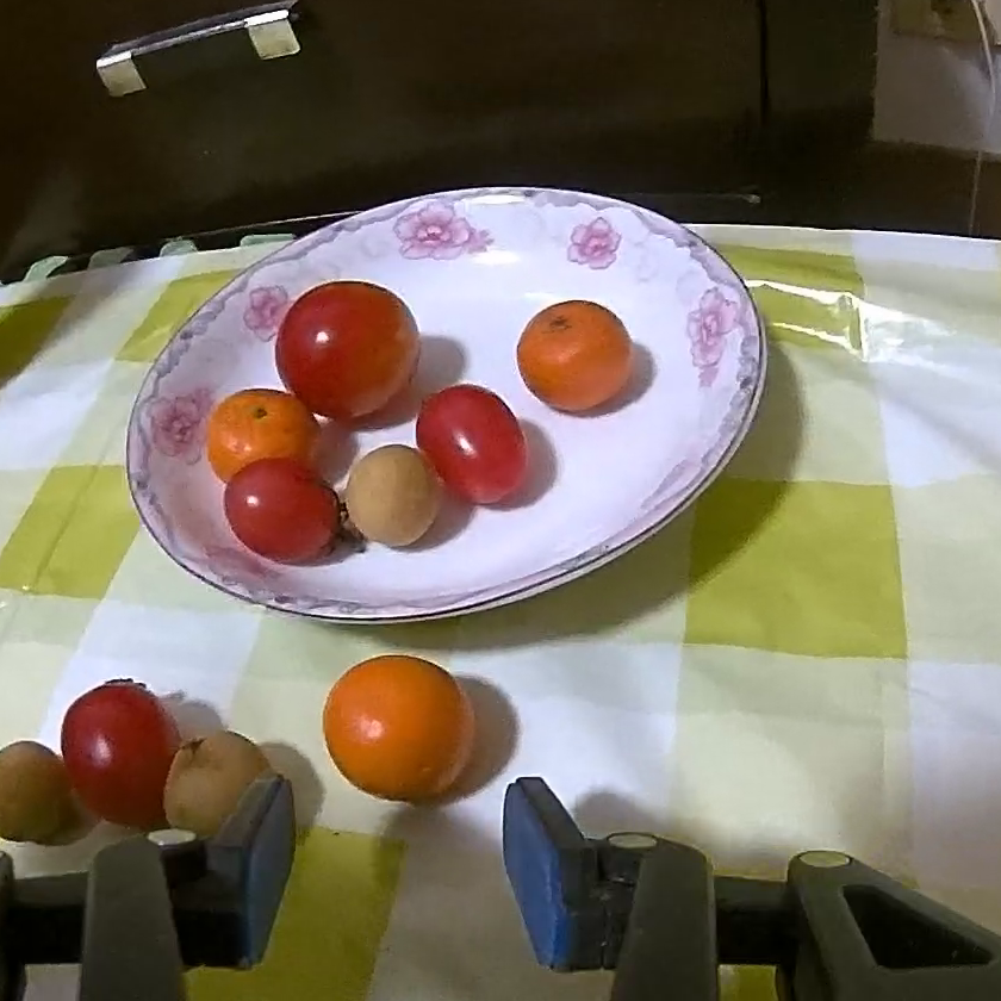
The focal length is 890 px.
In top-left-origin pixel coordinates, is the y of the orange at x=397, y=719 minus the y of the red tomato at x=350, y=342 negative or positive? Positive.
On which side should I place a label so it stays clear of the red tomato at x=350, y=342, right or left? Right.
